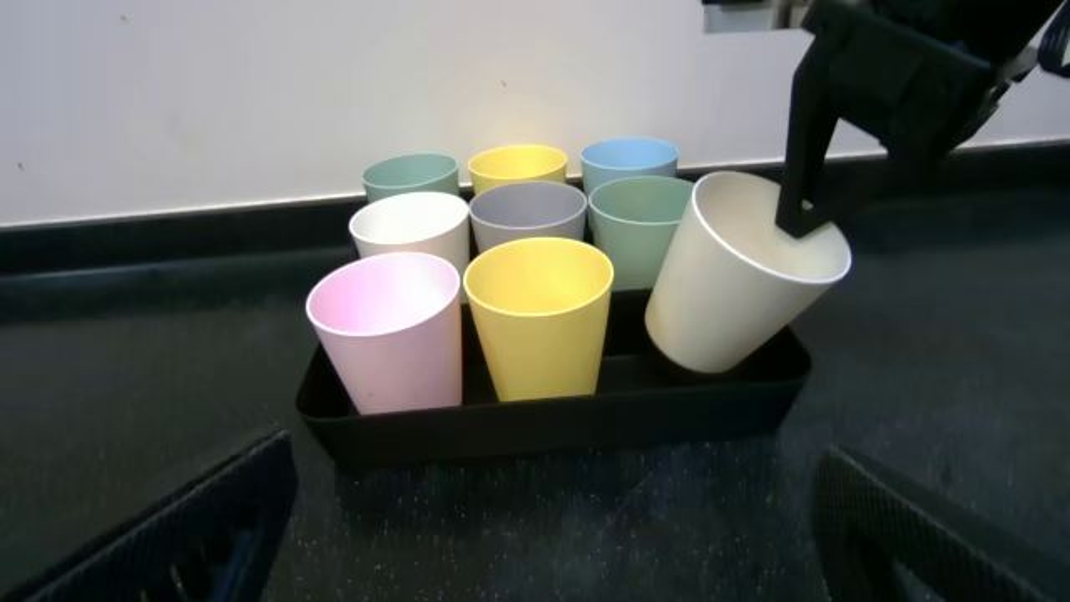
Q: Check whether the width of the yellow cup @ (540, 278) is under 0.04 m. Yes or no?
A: No
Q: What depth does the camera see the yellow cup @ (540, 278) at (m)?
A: Around 0.303 m
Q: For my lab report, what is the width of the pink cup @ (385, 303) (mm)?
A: Around 65 mm
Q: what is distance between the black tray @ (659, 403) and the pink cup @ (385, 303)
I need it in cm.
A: Around 15.6 cm
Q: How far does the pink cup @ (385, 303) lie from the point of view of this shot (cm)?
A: Around 30.1 cm
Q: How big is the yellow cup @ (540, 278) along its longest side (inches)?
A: Around 3.4 in
